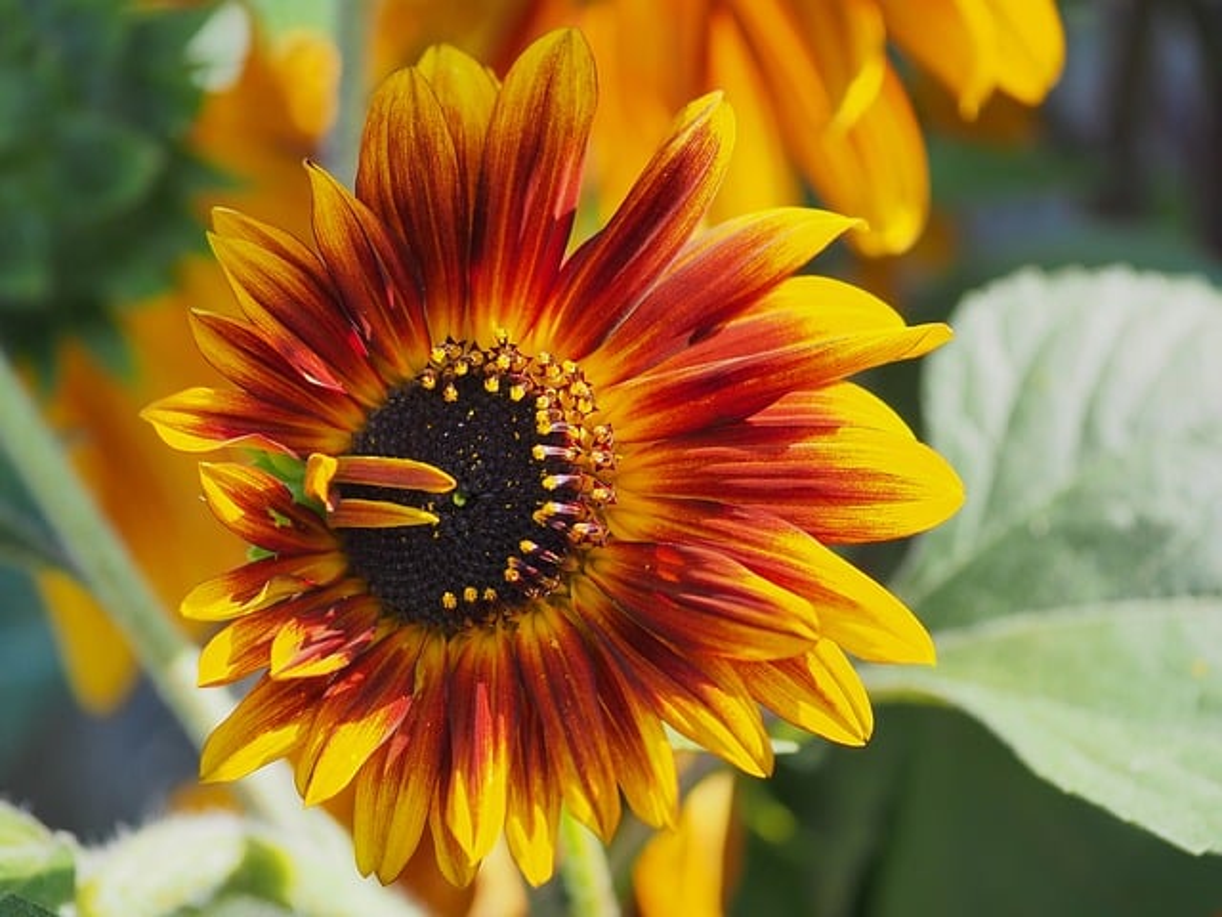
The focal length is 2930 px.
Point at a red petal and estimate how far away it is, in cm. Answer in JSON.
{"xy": [529, 180], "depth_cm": 46.8}
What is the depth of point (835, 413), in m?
0.459
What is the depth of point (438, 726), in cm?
45.5
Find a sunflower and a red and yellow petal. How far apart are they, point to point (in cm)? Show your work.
Sunflower: at (541, 472), depth ≈ 48.2 cm
Red and yellow petal: at (766, 358), depth ≈ 45.9 cm
Offset in the image plane ≈ 4.0 cm
Depth offset = 48.2 - 45.9 = 2.3 cm
Distance = √(offset in the image plane² + depth offset²) = √(4.0² + 2.3²) = 4.6 cm
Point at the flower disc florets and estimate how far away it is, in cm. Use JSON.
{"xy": [493, 488], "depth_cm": 48.1}
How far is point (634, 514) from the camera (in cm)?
48.2
